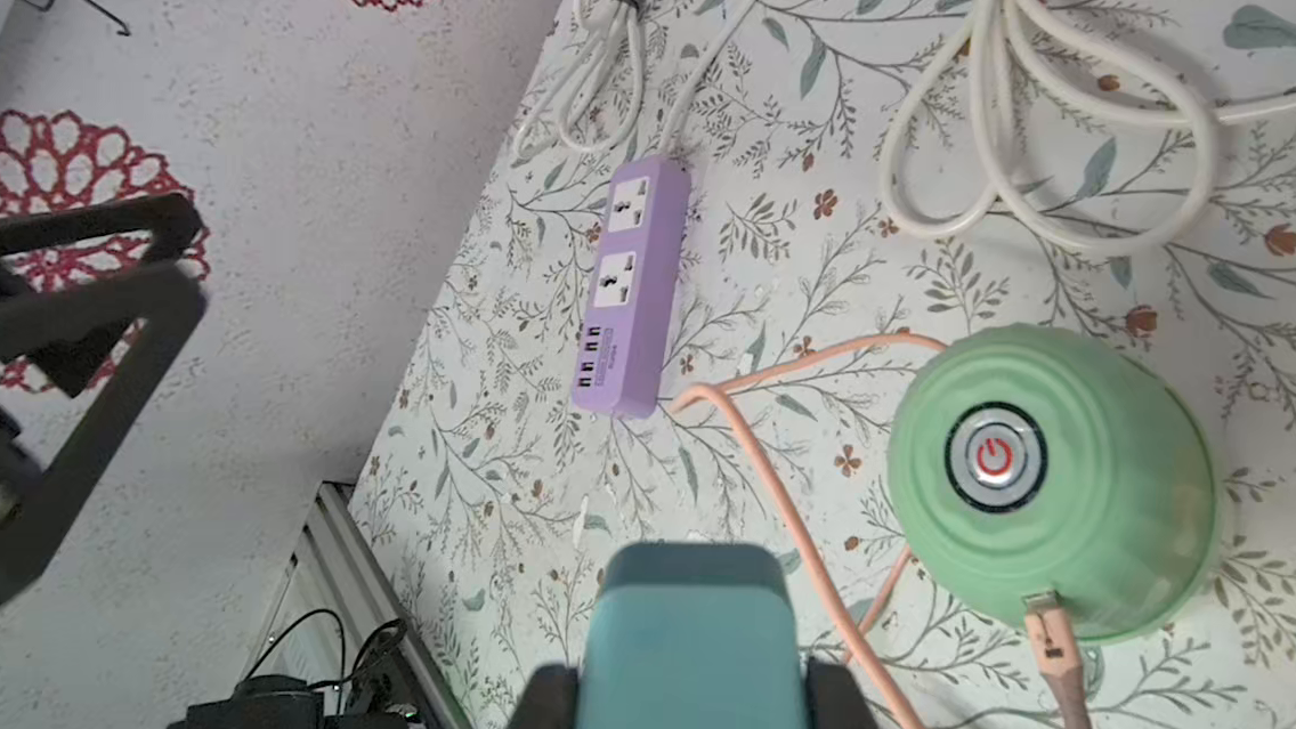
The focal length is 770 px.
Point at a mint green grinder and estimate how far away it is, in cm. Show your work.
Location: (1053, 479)
Edge pixels: (1029, 595), (1089, 339)
Apparent size = sqrt((1089 - 1029)^2 + (595 - 339)^2) = 263 px
Physical size: about 6.9 cm
Depth = focal length * physical size / apparent size = 770 * 6.9 / 263 = 20.2 cm
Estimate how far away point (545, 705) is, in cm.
8.4
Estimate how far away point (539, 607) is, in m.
0.501
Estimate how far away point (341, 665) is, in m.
0.643
